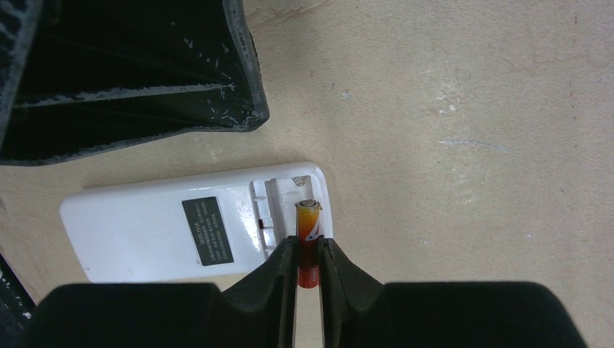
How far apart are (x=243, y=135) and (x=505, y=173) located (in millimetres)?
136

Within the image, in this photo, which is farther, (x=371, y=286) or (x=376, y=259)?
(x=376, y=259)

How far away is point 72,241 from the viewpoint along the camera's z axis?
0.519 ft

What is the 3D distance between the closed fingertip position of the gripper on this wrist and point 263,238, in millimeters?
25

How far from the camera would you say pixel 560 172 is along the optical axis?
163 millimetres

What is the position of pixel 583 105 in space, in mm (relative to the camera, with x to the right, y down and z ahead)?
(132, -36, 151)

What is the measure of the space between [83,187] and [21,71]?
0.478ft

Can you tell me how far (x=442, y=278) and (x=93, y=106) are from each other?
18.5 centimetres

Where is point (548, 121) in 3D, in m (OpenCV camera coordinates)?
(0.117, -0.028, 0.154)

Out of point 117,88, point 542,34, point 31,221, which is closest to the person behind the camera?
point 117,88

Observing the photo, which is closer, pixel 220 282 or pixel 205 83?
pixel 205 83

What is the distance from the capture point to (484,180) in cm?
16.4

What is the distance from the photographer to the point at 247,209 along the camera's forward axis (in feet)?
0.496

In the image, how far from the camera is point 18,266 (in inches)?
7.22

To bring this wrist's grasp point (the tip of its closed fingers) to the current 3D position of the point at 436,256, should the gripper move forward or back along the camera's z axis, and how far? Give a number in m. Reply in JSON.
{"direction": "forward", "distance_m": 0.031}

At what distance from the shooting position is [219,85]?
0.089 m

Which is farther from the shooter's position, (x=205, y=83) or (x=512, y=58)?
(x=512, y=58)

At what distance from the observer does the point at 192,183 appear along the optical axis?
0.148 m

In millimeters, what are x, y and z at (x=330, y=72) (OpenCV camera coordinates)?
(8, -49, 147)

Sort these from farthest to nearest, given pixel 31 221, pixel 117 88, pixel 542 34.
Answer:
1. pixel 31 221
2. pixel 542 34
3. pixel 117 88

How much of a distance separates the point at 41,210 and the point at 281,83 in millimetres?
150

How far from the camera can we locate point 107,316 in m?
0.031

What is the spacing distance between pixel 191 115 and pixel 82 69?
1.50 inches

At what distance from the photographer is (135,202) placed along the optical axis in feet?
0.490

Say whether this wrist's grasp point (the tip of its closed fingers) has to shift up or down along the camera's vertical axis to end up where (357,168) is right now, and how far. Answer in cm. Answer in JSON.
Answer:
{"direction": "up", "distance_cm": 3.1}

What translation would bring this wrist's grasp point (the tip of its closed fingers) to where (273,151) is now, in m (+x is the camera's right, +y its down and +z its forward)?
(-0.018, -0.040, 0.011)

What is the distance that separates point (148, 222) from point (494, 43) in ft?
0.606
